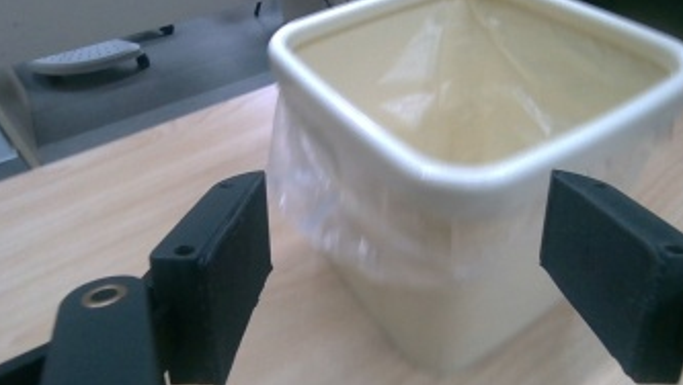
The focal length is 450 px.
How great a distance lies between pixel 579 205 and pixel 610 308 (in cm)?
2.0

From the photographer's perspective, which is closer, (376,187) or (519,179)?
(519,179)

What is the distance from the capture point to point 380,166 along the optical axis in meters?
0.154

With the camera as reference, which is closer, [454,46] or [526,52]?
[526,52]

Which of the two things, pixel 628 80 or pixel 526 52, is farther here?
pixel 526 52

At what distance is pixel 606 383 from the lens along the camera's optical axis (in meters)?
0.229

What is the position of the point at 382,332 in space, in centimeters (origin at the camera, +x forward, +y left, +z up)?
(26.1, -2.4, -8.1)

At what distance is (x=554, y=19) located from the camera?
23.6 cm

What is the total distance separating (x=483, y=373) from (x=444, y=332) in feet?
0.174

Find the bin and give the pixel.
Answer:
[480,164]

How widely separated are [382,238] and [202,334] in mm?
115

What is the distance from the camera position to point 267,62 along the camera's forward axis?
1850 millimetres

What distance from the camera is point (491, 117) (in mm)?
299

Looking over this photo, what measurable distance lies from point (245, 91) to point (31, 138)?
700 millimetres

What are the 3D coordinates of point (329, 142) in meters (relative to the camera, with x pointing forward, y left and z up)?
(0.189, 0.005, 0.021)

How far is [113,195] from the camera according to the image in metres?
0.369

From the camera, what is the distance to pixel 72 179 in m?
0.389

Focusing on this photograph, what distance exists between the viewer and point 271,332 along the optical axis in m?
0.267
